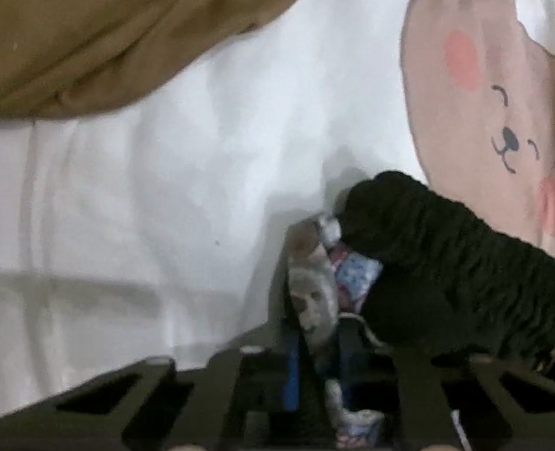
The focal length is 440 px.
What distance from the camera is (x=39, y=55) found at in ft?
0.372

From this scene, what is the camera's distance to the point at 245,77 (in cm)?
16.9

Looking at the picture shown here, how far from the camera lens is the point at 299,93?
179mm

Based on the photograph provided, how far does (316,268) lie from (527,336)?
0.110m

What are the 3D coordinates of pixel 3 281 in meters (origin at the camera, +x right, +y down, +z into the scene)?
(-0.095, 0.019, 0.127)

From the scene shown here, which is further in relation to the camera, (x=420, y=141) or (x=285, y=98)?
(x=420, y=141)

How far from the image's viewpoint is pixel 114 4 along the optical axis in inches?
4.55

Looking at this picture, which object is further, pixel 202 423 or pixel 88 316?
pixel 88 316

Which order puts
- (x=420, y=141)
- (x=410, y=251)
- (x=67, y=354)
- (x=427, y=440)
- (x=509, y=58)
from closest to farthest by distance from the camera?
1. (x=427, y=440)
2. (x=67, y=354)
3. (x=410, y=251)
4. (x=420, y=141)
5. (x=509, y=58)

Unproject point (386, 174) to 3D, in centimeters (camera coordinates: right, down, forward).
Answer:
(4.6, -2.2, 17.8)

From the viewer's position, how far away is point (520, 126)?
9.62 inches

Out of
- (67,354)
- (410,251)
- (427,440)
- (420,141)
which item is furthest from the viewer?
(420,141)

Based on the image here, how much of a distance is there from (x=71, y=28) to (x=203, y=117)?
0.063 metres

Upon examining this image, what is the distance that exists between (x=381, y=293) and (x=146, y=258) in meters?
0.091

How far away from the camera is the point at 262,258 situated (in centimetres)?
16.8

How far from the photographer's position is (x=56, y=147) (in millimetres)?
138

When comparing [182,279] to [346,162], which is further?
[346,162]

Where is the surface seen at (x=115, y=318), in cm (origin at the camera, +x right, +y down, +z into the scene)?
(-5.7, 3.2, 14.3)

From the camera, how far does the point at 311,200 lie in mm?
179

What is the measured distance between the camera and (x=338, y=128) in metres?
0.187

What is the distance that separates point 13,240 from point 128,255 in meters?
0.043

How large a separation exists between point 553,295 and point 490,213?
68mm

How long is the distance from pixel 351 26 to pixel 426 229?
0.105 meters
